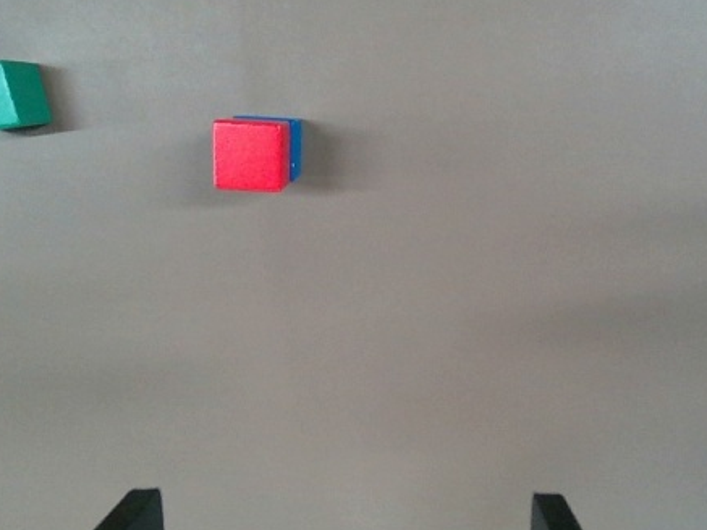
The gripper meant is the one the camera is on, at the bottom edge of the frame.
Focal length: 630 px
[request] how far left right up down to get on the small bright-red solid cube at pixel <249, 149>
Use millimetres.
[reply] 82 mm left, then 117 mm up.
[request] How far ahead of your fingertips is the small bright-red solid cube at pixel <249, 149>, counting only the way the gripper faces? Use millimetres.
[reply] 263 mm.
